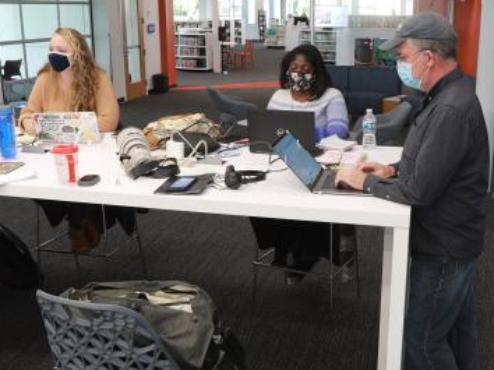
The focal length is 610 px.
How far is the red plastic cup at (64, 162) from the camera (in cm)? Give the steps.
Edge pixels: (64, 144), (64, 184)
Real span parallel to the image plane ≈ 17.9 cm
Span in pixels = 184 - 144 = 40 px
Depth = focal length * real span / span in pixels = 610 * 17.9 / 40 = 273.0 cm
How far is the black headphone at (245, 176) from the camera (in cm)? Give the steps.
Edge pixels: (224, 172), (265, 179)
Real span parallel to the image plane ≈ 18.1 cm
Span in pixels = sqrt((265 - 224)^2 + (179 - 172)^2) = 42 px
Depth = focal length * real span / span in pixels = 610 * 18.1 / 42 = 262.9 cm
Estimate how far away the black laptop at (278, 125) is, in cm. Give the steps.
Edge pixels: (247, 129), (316, 133)
Real span parallel to the image plane ≈ 35.9 cm
Span in pixels = sqrt((316 - 247)^2 + (133 - 129)^2) = 69 px
Depth = focal length * real span / span in pixels = 610 * 35.9 / 69 = 317.4 cm
